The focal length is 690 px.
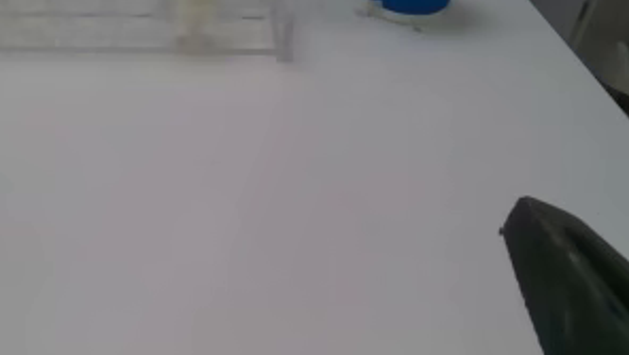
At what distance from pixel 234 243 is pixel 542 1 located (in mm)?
1534

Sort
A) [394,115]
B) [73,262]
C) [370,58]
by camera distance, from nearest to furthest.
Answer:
1. [73,262]
2. [394,115]
3. [370,58]

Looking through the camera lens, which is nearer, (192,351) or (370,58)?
(192,351)

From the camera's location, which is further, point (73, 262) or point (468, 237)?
point (468, 237)

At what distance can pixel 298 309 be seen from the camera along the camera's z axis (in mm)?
295

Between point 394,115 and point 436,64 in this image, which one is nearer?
point 394,115

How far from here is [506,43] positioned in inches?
20.41

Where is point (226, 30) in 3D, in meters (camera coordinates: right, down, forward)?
(-0.062, -0.100, 0.480)

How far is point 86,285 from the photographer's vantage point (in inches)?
11.29

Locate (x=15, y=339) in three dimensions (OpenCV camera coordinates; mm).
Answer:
(-120, 65, 259)

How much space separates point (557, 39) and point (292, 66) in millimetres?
198

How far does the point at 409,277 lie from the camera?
0.320m

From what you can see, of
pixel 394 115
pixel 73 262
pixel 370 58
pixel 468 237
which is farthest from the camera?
pixel 370 58

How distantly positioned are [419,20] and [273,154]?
0.665ft

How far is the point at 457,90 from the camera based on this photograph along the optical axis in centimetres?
46.0

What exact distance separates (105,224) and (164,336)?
0.075 m

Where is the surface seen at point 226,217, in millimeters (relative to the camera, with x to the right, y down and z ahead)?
(-43, 20, 336)

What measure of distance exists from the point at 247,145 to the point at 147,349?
150 mm

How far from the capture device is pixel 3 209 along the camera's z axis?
12.52 inches

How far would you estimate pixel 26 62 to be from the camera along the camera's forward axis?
0.430 metres

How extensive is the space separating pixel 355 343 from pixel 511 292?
0.262 feet

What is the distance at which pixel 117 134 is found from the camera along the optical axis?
378 mm

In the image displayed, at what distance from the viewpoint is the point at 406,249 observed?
1.098 ft
